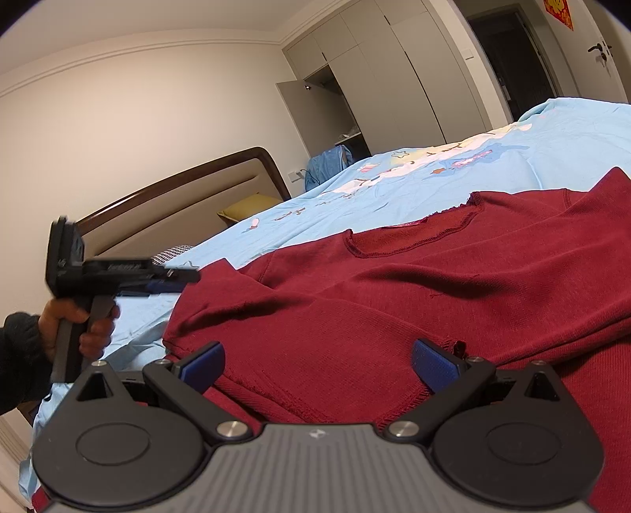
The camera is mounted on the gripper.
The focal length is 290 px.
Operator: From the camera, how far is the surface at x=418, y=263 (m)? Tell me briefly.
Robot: About 0.22 metres from the camera.
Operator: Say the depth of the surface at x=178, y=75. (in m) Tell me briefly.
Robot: Somewhere near 1.90 metres.
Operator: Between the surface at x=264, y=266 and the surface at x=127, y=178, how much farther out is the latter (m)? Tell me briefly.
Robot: Roughly 1.30 metres farther from the camera.
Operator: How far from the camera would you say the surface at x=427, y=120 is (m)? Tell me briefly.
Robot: 2.30 metres, roughly.
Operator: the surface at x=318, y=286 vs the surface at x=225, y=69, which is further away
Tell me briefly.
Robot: The surface at x=225, y=69 is farther.
